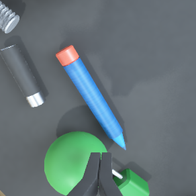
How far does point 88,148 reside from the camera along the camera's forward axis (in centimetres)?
17.2

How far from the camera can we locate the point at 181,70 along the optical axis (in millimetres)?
181

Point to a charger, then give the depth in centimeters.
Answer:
(131, 186), 21.0 centimeters

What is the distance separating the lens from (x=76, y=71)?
0.563ft

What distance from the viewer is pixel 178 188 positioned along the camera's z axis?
0.780 feet

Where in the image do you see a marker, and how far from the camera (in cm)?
(90, 93), 17.9 cm

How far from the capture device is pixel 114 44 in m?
0.176

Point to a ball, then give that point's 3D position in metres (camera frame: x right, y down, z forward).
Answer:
(70, 159), at (-0.021, 0.048, 0.166)

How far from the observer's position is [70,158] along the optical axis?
6.56 inches
